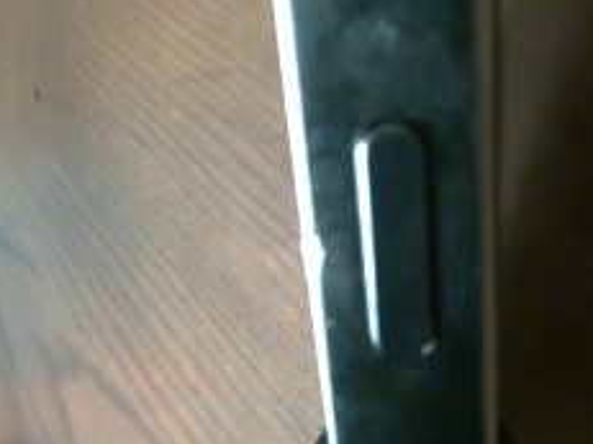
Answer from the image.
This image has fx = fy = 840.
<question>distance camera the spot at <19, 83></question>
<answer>About 29.5 centimeters.</answer>
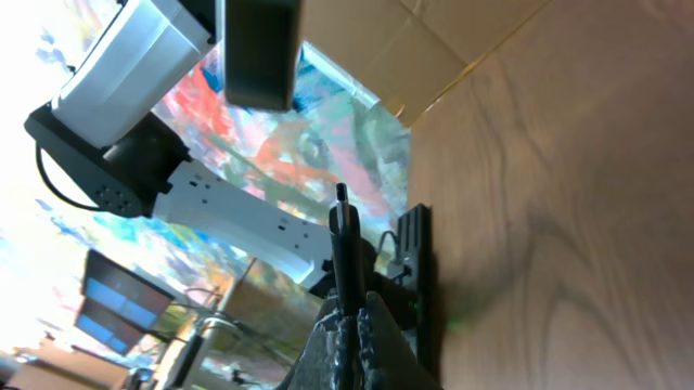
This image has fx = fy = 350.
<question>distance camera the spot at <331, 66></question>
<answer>About 86.9 centimeters.</answer>
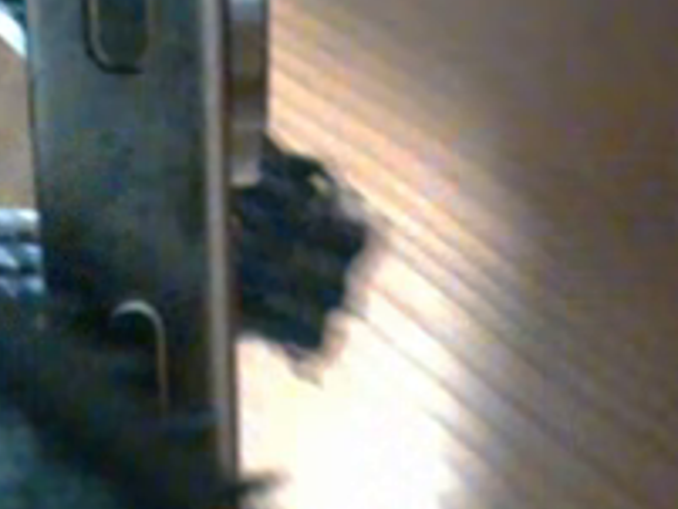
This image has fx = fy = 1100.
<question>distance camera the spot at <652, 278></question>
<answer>About 13.3 centimeters.</answer>
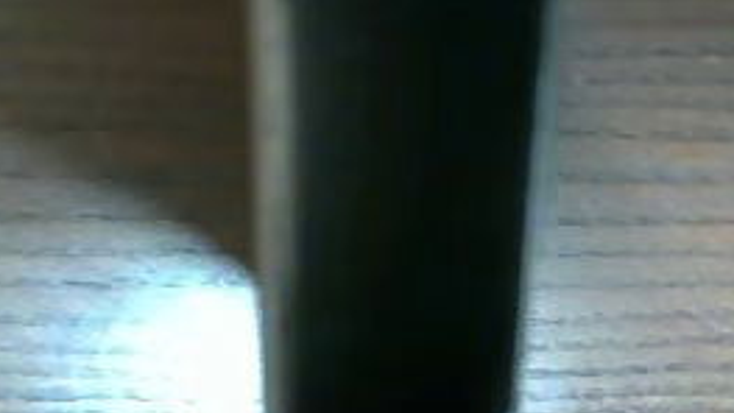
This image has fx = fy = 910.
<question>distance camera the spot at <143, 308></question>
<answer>About 11.2 centimeters.</answer>
